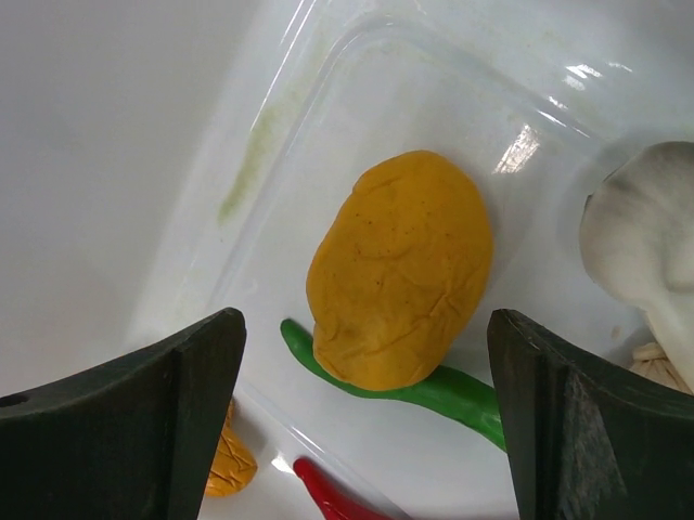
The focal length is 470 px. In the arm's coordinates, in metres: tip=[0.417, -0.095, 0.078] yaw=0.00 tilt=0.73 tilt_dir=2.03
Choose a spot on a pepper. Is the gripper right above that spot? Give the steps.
Pepper: pixel (449, 392)
Spot straight below the gripper: (373, 312)
Error right in the picture ~ 0.019 m
Error up in the picture ~ -0.041 m
Picture right, in the arm's axes = (cos(yaw), sin(yaw)) = (cos(0.00), sin(0.00)) = (1.000, 0.000)
Picture up, in the arm's axes = (-sin(yaw), cos(yaw)) = (0.000, 1.000)
Move = error right * picture right + error up * picture up = 0.019 * (1.000, 0.000) + (-0.041) * (0.000, 1.000) = (0.019, -0.041) m
New position = tip + move = (0.417, -0.095) + (0.019, -0.041) = (0.436, -0.136) m
Distance to move = sqrt(0.019**2 + (-0.041)**2) = 0.045 m
Lined up (within 0.02 m)? 0.045 >= 0.02, so no
